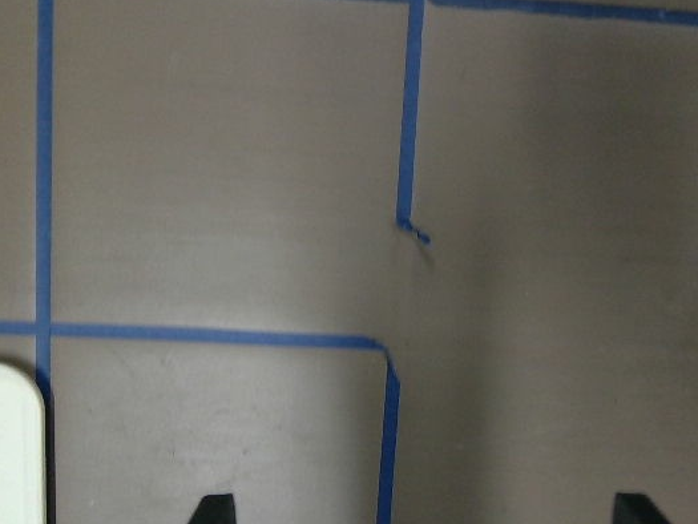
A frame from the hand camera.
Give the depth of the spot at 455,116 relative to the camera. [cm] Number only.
41.8

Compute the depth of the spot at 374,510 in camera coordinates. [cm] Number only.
43.7

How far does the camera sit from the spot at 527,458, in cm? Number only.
43.4

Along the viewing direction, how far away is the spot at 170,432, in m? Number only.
0.434

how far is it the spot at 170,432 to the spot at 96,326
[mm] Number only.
89

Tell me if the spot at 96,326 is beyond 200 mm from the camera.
yep

